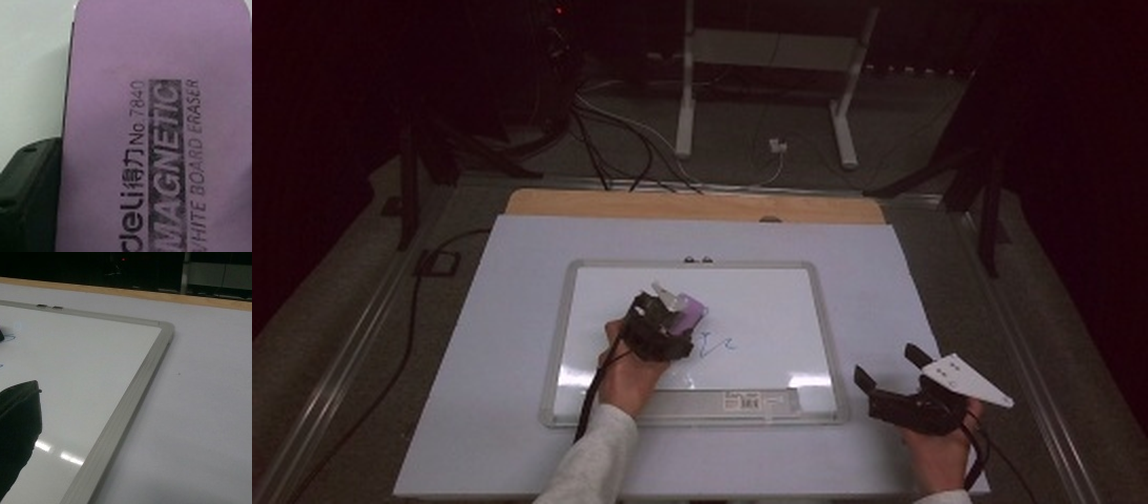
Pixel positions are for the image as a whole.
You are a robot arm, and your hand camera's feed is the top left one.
Pick the farther one: the spot at pixel (214,149) or the spot at pixel (8,236). -> The spot at pixel (214,149)
Is the spot at pixel (208,49) located more distant from the camera compared to the spot at pixel (19,171)? Yes or no? -> Yes
What's the depth to the purple magnetic board eraser at (162,191)? -> Roughly 0.085 metres
How much distance lies between the spot at pixel (52,60) and the purple magnetic board eraser at (162,191), point to point? -> Roughly 0.082 metres
In this image, which is closer: the spot at pixel (52,60) or the spot at pixel (228,43)? -> The spot at pixel (228,43)
Could you work out the distance between the spot at pixel (228,43) and the spot at pixel (8,236)? -> Roughly 0.069 metres
What distance separates the spot at pixel (156,208) from the camera? -> Roughly 0.083 metres
